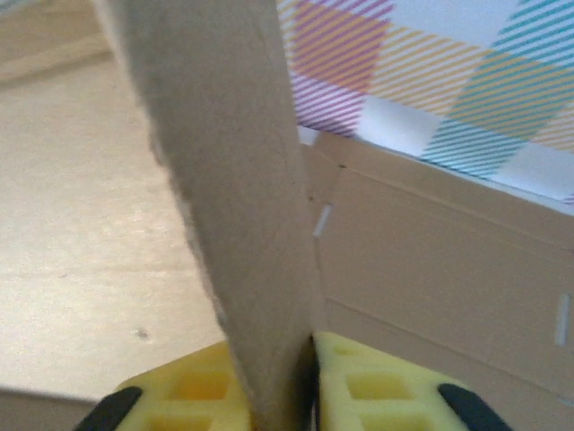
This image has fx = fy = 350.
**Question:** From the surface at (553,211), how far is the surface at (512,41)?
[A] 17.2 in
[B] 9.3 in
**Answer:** B

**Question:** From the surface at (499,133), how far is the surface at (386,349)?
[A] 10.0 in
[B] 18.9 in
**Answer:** A

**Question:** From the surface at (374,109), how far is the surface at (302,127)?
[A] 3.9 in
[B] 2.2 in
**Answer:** A

